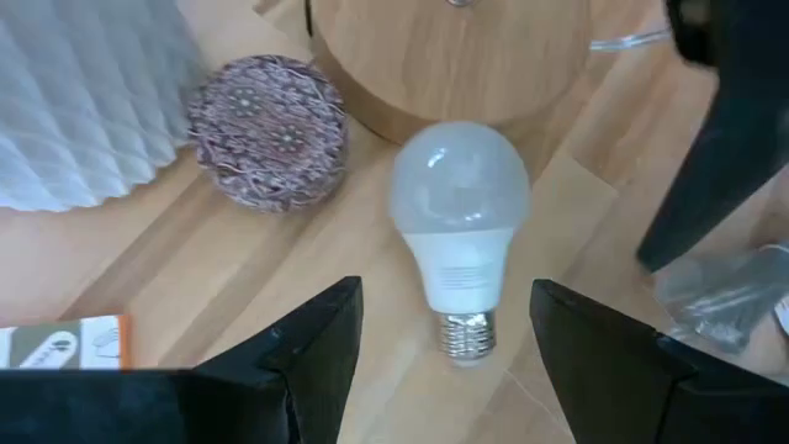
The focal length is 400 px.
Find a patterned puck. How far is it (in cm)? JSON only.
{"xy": [268, 131], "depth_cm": 15.3}
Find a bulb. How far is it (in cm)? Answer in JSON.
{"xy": [459, 228], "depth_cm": 15.8}
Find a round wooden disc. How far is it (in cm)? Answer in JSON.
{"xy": [450, 56], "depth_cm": 19.3}
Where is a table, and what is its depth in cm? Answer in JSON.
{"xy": [185, 284], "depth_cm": 17.1}
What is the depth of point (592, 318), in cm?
7.6
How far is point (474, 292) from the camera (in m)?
0.163
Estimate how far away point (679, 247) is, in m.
0.118
